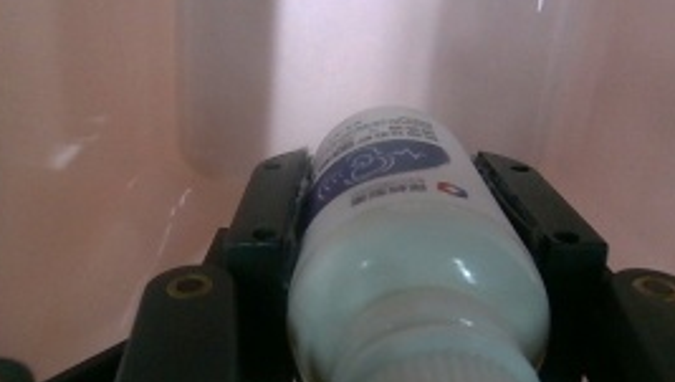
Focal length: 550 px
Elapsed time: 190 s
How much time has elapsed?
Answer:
190 seconds have elapsed.
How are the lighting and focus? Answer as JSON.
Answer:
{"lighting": "dim", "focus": "slightly blurry"}
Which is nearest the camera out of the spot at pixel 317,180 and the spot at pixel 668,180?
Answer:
spot at pixel 317,180
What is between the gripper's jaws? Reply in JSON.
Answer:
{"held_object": "white bottle with a printed label"}
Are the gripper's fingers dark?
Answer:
Yes, they're black.
